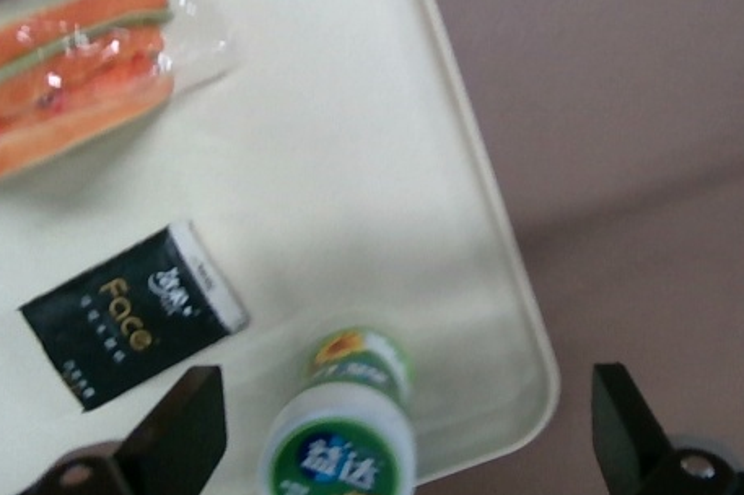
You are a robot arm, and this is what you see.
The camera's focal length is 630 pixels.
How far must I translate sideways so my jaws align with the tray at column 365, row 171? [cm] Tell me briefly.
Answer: My estimate is 3.1 centimeters left.
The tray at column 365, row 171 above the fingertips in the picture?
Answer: Yes.
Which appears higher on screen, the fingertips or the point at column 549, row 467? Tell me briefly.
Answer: The fingertips are higher in the photo.
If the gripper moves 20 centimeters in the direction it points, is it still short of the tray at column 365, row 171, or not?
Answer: no
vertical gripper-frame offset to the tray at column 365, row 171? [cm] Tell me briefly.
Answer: It's 2.8 centimeters up.
